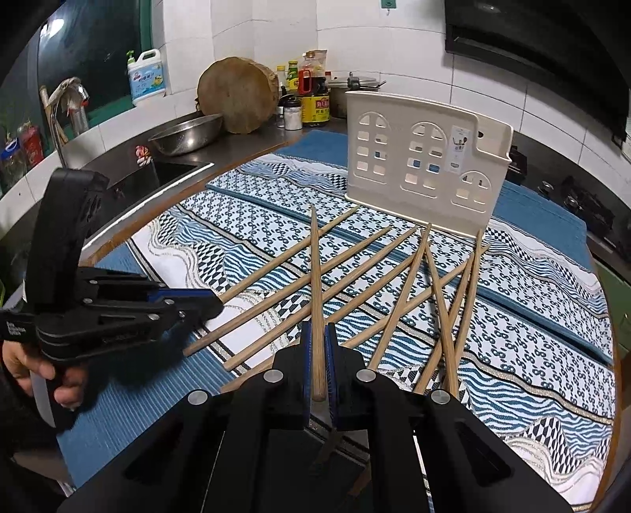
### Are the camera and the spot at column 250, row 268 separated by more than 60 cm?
Nope.

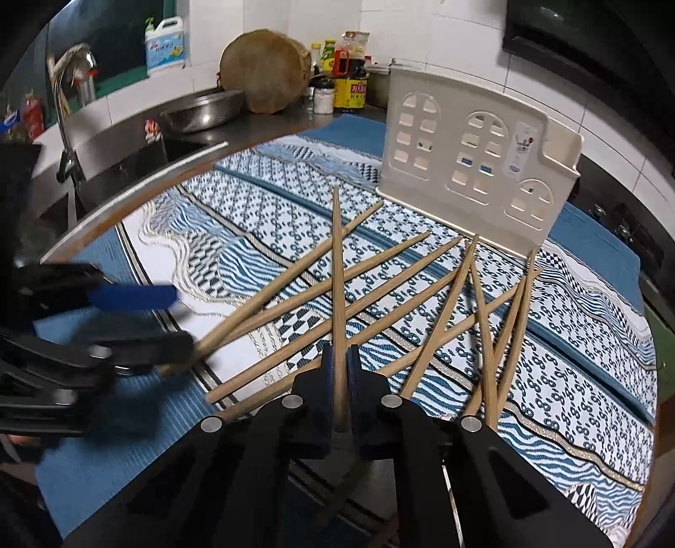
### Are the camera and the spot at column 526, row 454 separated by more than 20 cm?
Nope.

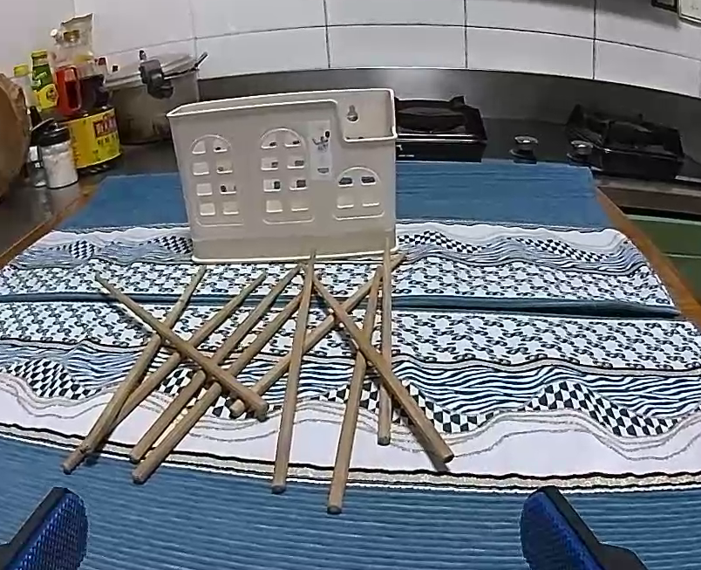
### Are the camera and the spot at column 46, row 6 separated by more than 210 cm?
Nope.

